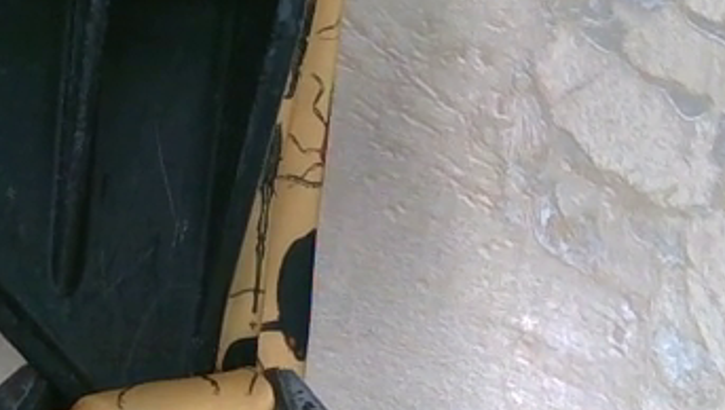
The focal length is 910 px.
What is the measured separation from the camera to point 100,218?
118 mm

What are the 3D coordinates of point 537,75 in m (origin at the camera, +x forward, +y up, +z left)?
(0.196, 0.026, -0.034)

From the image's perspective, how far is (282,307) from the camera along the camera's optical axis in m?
0.139

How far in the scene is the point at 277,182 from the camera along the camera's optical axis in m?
0.135

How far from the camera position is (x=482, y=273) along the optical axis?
0.579 feet

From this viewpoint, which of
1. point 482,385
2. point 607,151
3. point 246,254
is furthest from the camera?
point 607,151

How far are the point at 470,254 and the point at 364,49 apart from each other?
47mm

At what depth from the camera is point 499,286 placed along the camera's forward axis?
6.95 inches

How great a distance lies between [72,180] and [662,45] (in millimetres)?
137

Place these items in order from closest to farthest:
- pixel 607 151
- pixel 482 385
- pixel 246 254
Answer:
pixel 246 254 < pixel 482 385 < pixel 607 151

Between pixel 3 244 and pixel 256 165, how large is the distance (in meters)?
0.035

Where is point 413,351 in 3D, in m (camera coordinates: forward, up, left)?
(0.168, -0.027, -0.008)

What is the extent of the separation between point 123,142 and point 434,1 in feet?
0.330

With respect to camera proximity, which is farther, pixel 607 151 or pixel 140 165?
pixel 607 151

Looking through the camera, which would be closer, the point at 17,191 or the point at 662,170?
the point at 17,191

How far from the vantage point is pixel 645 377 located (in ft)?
0.574

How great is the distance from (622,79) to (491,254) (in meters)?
0.050

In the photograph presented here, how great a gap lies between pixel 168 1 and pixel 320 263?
0.072 metres

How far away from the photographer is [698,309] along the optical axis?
0.597ft

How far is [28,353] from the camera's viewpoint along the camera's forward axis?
0.122 meters

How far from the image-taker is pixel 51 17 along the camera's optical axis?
0.106 m

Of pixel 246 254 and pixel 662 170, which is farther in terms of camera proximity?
pixel 662 170

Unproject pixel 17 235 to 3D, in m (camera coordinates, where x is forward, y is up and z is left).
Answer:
(0.115, -0.004, 0.045)
